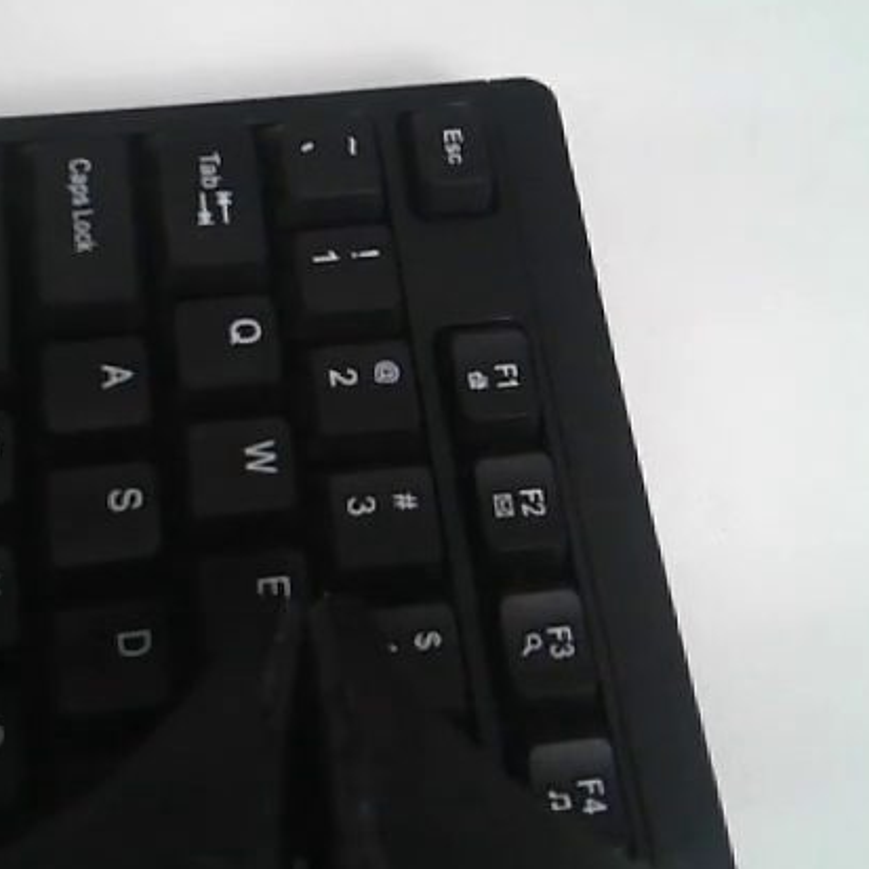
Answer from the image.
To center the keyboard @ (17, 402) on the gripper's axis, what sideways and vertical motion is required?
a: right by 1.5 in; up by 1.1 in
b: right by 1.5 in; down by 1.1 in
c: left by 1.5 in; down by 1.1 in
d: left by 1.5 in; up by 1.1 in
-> d
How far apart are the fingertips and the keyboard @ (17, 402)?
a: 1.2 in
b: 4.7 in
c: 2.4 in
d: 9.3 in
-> c
